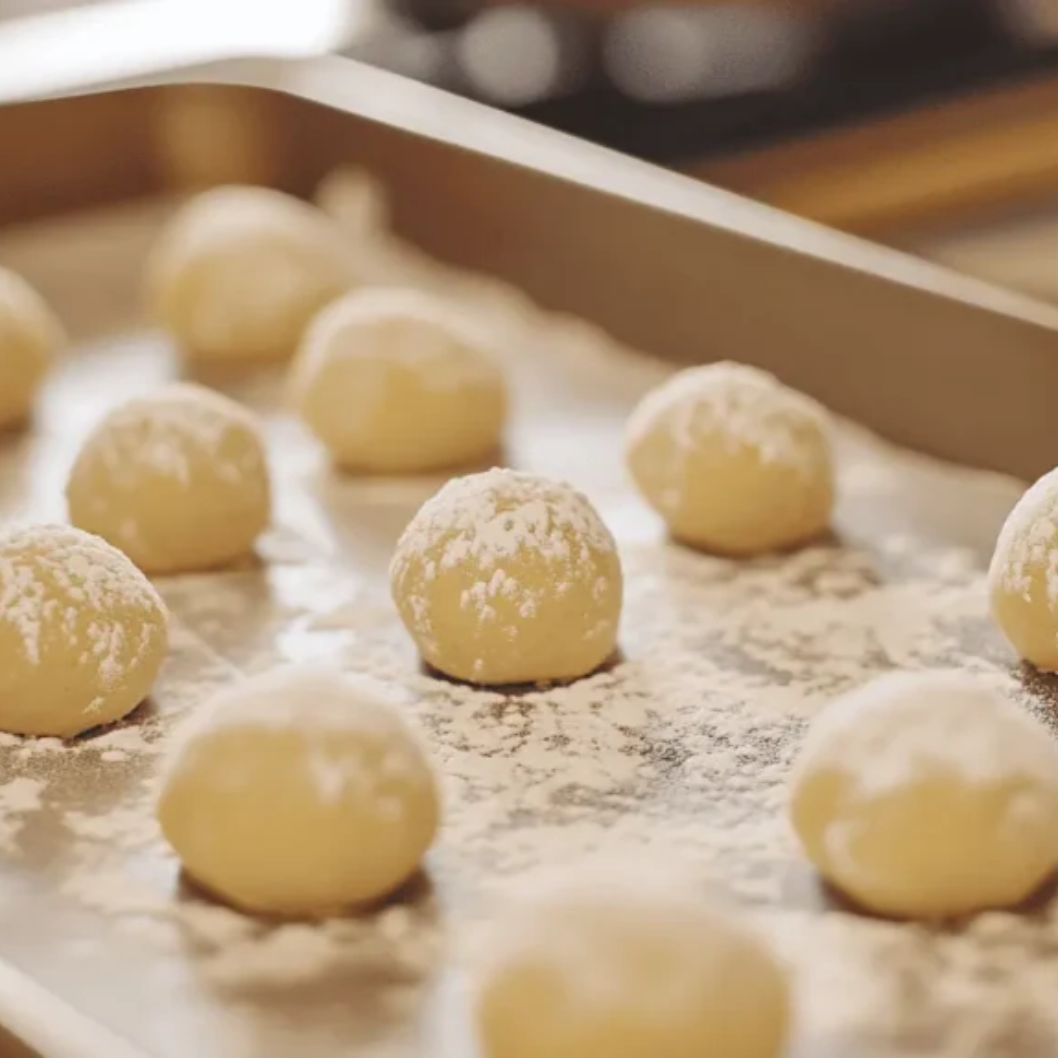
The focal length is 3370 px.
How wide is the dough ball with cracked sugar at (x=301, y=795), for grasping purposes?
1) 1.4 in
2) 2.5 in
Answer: 1) 1.4 in
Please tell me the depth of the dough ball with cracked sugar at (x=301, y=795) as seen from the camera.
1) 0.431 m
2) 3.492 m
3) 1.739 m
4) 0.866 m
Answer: 1) 0.431 m
